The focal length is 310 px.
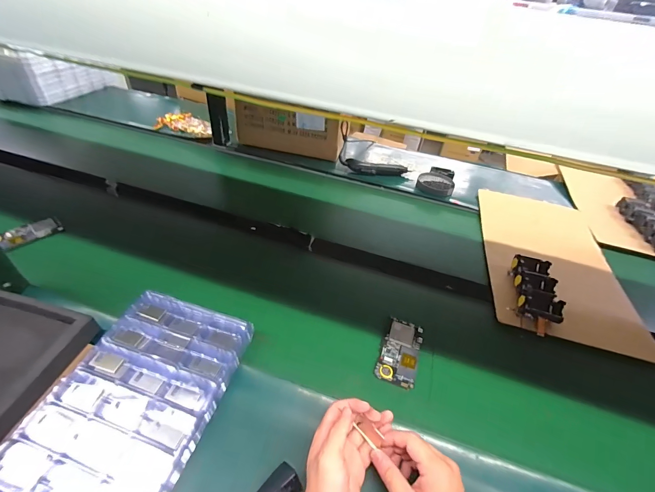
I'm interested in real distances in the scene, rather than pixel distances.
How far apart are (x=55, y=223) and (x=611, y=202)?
155.3 centimetres

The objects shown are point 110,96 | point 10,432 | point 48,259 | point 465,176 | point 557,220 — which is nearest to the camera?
point 10,432

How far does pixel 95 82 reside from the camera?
1.313m

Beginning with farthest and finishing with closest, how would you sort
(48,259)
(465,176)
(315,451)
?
(465,176)
(48,259)
(315,451)

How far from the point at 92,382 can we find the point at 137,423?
10.8 centimetres

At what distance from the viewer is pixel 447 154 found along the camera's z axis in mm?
2696

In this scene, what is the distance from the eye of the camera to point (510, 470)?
421 millimetres

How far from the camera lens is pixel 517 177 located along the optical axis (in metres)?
1.095

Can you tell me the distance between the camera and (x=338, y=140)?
0.995 metres

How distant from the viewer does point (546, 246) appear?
814 mm

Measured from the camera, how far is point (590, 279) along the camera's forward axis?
731 mm

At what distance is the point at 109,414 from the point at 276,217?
71.6 centimetres

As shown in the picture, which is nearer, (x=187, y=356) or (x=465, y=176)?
(x=187, y=356)

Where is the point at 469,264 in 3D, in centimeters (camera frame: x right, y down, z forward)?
(40.0, 5.3, 88.3)

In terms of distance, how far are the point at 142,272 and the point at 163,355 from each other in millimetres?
372

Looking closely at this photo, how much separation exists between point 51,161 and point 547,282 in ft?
5.148

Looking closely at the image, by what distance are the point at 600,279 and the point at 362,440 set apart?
0.689 metres

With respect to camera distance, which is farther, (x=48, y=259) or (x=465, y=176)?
(x=465, y=176)

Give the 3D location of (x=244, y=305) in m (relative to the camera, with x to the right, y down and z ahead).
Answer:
(-0.228, 0.162, 0.861)

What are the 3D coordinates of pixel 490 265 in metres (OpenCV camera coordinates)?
(0.379, 0.046, 0.728)

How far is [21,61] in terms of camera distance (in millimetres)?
1027

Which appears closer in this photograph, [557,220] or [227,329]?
[227,329]

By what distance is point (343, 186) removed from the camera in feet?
3.240
